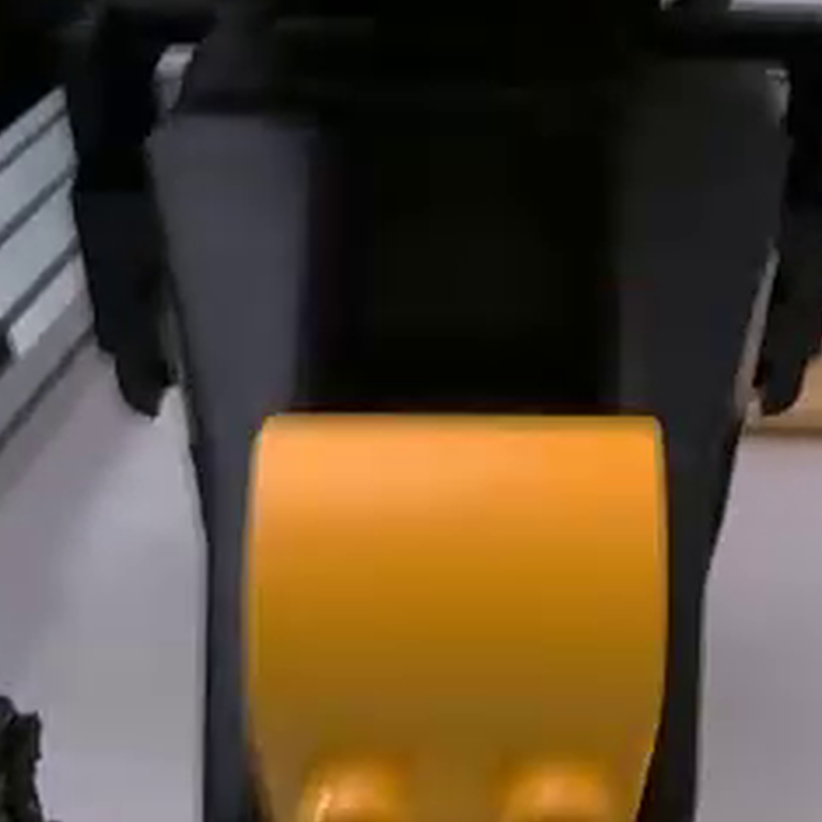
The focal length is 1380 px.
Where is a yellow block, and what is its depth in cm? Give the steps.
Position in the image: (452, 596)
Endpoints: (246, 671), (662, 671)
Size in the image = 662 − 246 = 416 px
Actual size ≈ 3.2 cm
Depth = focal length × actual size ÷ size in the image = 1380 × 3.2 ÷ 416 = 10.6 cm
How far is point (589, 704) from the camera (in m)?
0.11
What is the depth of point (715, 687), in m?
0.41
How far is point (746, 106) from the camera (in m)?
0.17
